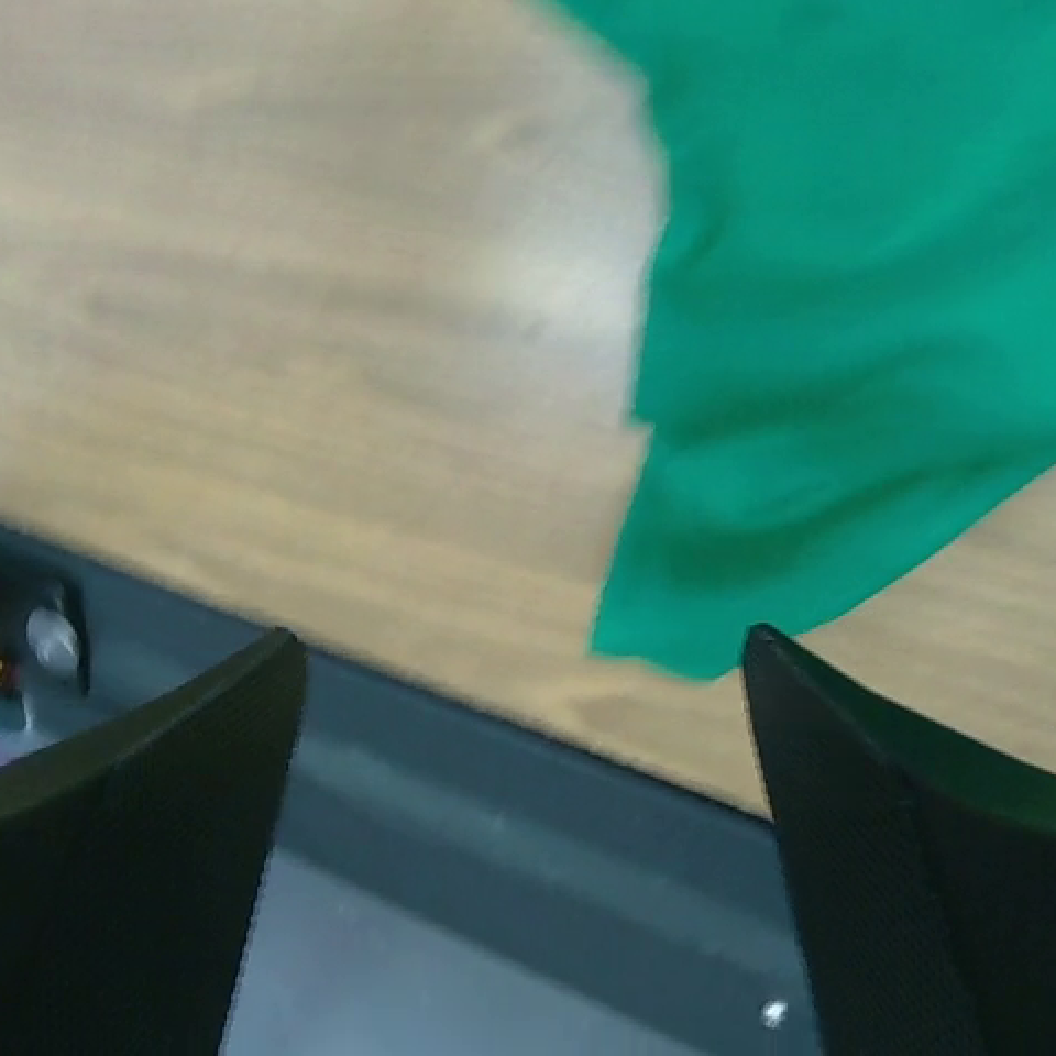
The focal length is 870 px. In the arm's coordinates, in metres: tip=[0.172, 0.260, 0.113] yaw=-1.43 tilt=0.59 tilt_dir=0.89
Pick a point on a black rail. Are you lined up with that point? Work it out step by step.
Black rail: pixel (507, 837)
Going straight down, the gripper lands at: (677, 466)
Gap right in the picture ≈ -0.063 m
Gap up in the picture ≈ -0.166 m
Picture right, in the arm's axes = (cos(yaw), sin(yaw)) = (cos(-1.43), sin(-1.43)) = (0.140, -0.990)
Picture up, in the arm's axes = (-sin(yaw), cos(yaw)) = (0.990, 0.140)
Move = gap right · picture right + gap up · picture up = -0.063 · (0.140, -0.990) + (-0.166) · (0.990, 0.140) = (-0.173, 0.039) m
New position = tip + move = (0.172, 0.260) + (-0.173, 0.039) = (-0.001, 0.299) m
Length of the move = √((-0.173)² + 0.039²) = 0.177 m
Lined up (within 0.02 m)? 0.177 ≥ 0.02, so no
